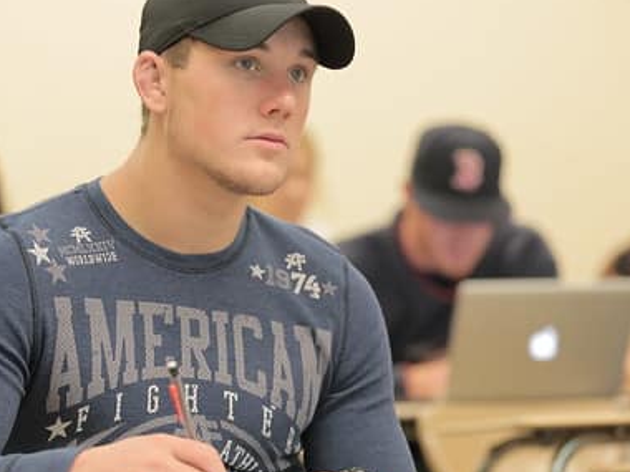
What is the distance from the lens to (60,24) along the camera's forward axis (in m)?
3.11

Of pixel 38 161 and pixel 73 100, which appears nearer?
pixel 73 100

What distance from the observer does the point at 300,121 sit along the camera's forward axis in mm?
1932

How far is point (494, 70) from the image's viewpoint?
19.4ft

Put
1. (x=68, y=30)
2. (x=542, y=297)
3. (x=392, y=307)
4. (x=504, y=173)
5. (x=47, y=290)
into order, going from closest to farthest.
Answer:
(x=47, y=290), (x=68, y=30), (x=542, y=297), (x=392, y=307), (x=504, y=173)

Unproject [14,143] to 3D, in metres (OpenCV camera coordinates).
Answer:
(-0.86, -0.27, 5.02)

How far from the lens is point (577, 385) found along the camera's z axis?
3.94 meters

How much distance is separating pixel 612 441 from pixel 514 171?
8.83ft

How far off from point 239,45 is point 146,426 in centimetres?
41

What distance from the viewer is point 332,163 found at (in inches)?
227

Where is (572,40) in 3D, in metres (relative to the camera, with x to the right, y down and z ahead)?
(0.88, -0.66, 6.01)

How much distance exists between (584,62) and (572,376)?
2.31 meters

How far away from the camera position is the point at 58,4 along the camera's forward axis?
2.91 metres

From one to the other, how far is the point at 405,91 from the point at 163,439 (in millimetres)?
4247

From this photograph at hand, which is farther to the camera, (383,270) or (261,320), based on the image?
(383,270)

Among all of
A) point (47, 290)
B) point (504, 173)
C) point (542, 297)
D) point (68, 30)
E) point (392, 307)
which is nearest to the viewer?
point (47, 290)

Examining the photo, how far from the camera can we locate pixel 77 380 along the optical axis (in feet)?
6.06

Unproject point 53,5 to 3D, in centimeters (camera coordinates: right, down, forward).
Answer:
(-44, -39, 297)

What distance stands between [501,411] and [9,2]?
1.46m

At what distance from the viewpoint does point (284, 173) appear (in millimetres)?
1897

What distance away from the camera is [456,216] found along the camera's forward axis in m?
4.55

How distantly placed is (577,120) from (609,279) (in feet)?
3.06

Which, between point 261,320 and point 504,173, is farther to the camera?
point 504,173
